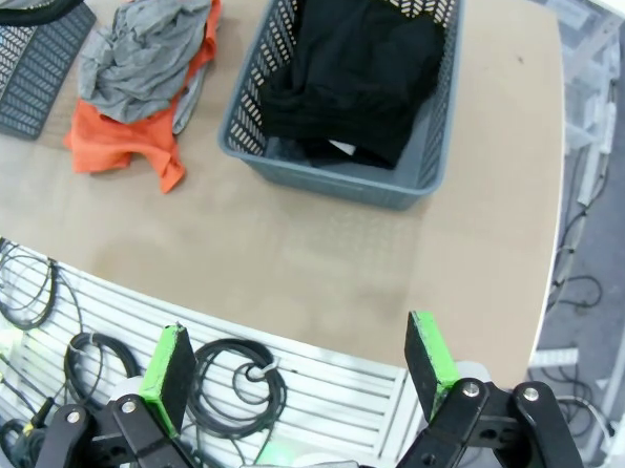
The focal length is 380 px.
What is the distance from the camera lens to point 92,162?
48.6 centimetres

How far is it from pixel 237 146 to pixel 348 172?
14.4 cm

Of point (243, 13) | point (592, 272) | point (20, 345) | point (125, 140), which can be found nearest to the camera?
point (125, 140)

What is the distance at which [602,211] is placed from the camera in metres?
1.211

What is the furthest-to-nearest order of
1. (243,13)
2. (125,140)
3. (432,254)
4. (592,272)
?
(592,272) > (243,13) > (125,140) > (432,254)

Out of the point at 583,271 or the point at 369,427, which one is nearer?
the point at 369,427

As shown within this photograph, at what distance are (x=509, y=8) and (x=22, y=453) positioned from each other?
131.3 cm

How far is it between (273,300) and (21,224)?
1.591 ft

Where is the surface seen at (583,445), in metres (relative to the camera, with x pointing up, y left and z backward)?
(-0.840, -1.091, -1.081)

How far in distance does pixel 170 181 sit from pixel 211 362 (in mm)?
309

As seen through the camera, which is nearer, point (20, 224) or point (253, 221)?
point (253, 221)

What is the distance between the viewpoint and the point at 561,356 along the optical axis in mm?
1160

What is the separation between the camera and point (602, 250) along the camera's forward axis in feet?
3.909

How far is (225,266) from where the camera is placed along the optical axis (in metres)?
0.479

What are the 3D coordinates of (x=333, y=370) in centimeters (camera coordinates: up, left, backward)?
(-21.5, -3.3, -57.7)

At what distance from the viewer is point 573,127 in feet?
4.167

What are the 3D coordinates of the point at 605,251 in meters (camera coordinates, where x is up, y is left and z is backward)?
(-0.062, -1.149, -1.189)

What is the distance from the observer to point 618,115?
1.247 m

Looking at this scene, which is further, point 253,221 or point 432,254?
point 253,221

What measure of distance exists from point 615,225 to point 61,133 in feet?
5.833

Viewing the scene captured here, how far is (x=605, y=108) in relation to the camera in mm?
1242

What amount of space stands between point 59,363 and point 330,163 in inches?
26.76

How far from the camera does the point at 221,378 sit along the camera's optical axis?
598mm
